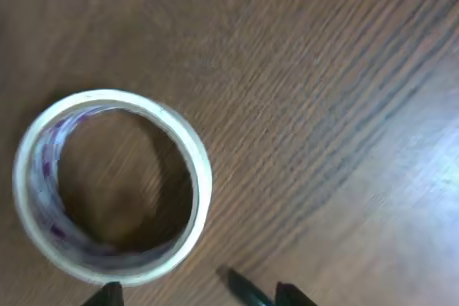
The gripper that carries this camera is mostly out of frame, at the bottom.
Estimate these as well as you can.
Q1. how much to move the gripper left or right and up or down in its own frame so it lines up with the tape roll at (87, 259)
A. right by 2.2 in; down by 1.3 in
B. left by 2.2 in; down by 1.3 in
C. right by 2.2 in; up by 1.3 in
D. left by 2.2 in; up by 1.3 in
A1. B

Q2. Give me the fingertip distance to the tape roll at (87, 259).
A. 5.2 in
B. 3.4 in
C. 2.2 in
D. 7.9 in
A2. B

